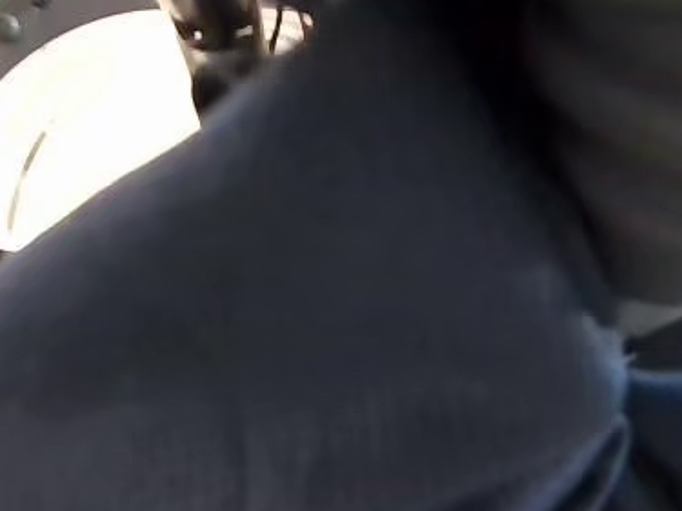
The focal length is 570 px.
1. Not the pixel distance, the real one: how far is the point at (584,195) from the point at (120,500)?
6.2 cm
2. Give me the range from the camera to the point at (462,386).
6.1 cm
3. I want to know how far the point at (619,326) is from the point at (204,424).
5.1 cm
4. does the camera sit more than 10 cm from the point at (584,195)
No
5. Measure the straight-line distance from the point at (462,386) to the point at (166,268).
3.4 cm
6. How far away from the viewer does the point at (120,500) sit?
6.0 cm
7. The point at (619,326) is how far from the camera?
6.8 cm
